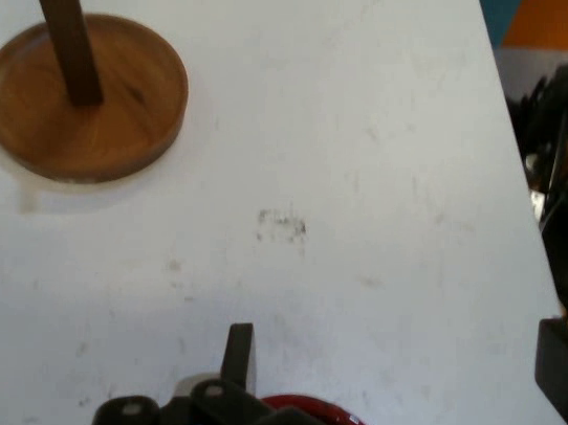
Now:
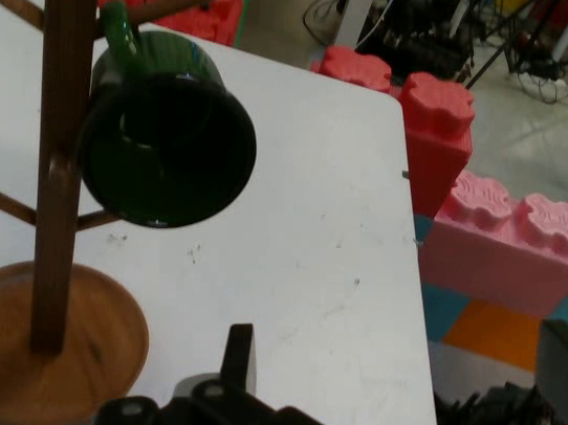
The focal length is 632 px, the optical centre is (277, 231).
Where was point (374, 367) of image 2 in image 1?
[427, 50]
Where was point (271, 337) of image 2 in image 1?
[312, 45]
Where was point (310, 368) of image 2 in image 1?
[359, 66]
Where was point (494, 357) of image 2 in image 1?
[559, 48]
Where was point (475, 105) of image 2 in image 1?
out of view
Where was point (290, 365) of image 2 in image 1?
[337, 68]
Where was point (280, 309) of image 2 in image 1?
[315, 14]
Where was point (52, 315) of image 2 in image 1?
[79, 59]
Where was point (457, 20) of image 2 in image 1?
out of view
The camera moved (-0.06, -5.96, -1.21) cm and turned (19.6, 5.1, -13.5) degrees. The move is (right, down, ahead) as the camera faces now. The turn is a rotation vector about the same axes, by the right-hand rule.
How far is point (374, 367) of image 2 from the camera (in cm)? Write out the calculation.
Match in image 1: (427, 50)
Lens distortion: small
Without the rotation = (427, 50) rotated by (-19.6, -5.1, 13.5) degrees = (377, 302)
Parallax in y = 302 - 367 = -65 px
Pixels from centre = 302 - 231 = 71 px
Depth = (focal length × move down - pixels from centre × move ahead) / parallax = (632 × (-5.96) - 71 × (-1.21)) / (-65) = (-3766.72 - (-85.91)) / (-65) = -3680.81 / (-65) = 56.6 cm
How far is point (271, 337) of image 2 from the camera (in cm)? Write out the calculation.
Match in image 1: (312, 45)
Lens distortion: small
Without the rotation = (312, 45) rotated by (-19.6, -5.1, 13.5) degrees = (271, 271)
Parallax in y = 271 - 337 = -66 px
Pixels from centre = 271 - 231 = 40 px
Depth = (focal length × move down - pixels from centre × move ahead) / parallax = (632 × (-5.96) - 40 × (-1.21)) / (-66) = (-3766.72 - (-48.4)) / (-66) = -3718.32 / (-66) = 56.3 cm
